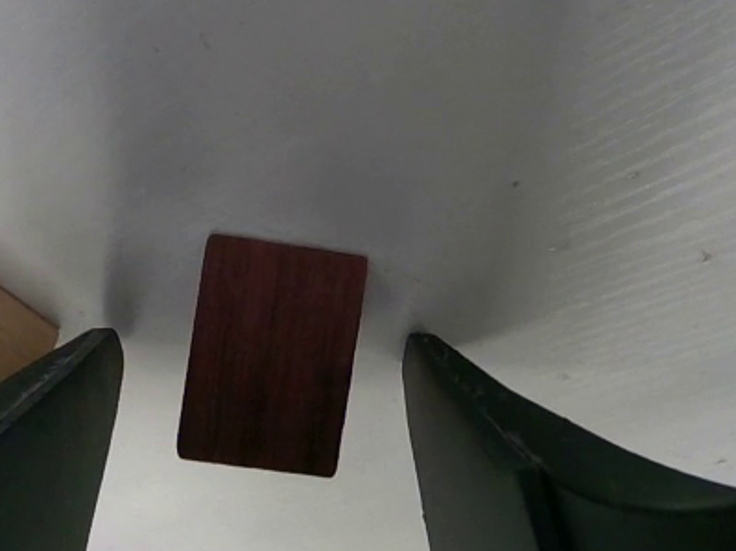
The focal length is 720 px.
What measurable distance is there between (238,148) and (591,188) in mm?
58

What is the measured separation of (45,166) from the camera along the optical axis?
0.384ft

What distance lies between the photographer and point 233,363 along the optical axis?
0.416 feet

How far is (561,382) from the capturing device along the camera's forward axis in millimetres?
160

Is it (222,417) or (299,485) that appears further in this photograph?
(299,485)

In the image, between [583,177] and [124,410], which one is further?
[124,410]

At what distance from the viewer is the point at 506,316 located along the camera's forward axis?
14.4cm

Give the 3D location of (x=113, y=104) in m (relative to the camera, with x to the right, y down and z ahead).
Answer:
(-0.040, -0.027, 0.109)

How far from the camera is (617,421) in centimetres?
17.0

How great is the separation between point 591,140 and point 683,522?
7.8 centimetres

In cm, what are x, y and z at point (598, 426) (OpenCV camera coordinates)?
(5.2, 3.5, 17.2)

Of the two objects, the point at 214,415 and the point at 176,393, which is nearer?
the point at 214,415

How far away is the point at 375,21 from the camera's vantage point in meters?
0.10

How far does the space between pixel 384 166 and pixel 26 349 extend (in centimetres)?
8.0

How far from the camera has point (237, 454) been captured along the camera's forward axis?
0.417 ft

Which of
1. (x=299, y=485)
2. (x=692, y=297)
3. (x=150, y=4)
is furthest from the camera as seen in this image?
(x=299, y=485)

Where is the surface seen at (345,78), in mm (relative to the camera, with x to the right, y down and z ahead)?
(-3, -29, 107)

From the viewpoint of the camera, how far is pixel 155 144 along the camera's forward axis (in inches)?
4.51

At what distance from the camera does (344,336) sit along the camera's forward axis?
0.427ft

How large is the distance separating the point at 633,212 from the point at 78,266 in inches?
3.97

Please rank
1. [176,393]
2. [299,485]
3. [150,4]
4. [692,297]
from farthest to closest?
[299,485] → [176,393] → [692,297] → [150,4]

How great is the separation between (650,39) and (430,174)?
37mm

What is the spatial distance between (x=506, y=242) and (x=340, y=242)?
0.03 metres
